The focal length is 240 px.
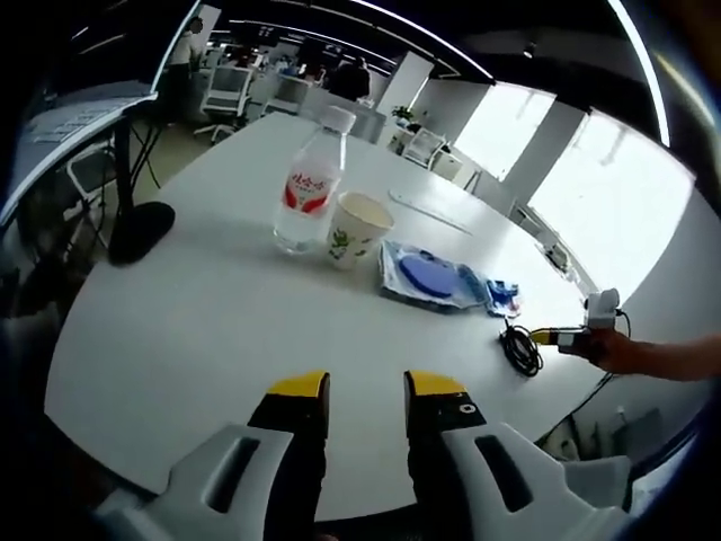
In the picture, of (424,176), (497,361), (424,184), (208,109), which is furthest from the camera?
(208,109)

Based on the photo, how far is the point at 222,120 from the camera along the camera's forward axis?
1970mm

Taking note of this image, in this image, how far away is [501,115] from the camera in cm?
300.2

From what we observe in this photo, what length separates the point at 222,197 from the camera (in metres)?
0.293

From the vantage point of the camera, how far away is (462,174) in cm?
370.0

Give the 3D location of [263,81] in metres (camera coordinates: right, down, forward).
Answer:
(-1.541, -2.761, 2.448)

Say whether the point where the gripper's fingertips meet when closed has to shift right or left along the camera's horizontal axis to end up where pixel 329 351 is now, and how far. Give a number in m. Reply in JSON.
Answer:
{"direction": "left", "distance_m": 0.033}

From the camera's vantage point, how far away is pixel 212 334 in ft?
0.552

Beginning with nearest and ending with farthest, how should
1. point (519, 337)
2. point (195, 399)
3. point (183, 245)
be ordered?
point (195, 399) → point (183, 245) → point (519, 337)

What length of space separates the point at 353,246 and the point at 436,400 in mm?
213

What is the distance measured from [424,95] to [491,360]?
6847mm

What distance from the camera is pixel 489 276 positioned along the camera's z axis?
50.9cm

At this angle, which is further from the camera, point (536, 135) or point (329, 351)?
point (536, 135)

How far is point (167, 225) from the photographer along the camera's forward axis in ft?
0.656

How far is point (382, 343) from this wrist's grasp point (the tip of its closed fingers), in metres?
0.128

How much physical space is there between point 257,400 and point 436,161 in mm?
3691

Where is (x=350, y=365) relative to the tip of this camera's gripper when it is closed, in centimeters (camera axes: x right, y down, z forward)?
(-1.3, 4.1, 8.7)

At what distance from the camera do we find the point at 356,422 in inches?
6.78

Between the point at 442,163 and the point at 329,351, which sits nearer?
the point at 329,351

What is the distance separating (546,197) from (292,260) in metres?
3.171

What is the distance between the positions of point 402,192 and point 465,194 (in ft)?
2.213

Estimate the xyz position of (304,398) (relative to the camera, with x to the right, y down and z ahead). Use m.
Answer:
(-0.024, 0.050, 0.081)

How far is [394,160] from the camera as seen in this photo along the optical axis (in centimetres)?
93.2

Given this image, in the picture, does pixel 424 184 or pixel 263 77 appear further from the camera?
pixel 263 77

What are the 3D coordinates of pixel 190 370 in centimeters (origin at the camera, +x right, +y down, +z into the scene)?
(-13.9, 8.0, 13.7)

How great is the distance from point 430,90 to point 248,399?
7078 millimetres

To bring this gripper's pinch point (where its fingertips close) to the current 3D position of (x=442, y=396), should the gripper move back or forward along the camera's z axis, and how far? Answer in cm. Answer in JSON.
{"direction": "back", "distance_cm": 4.2}
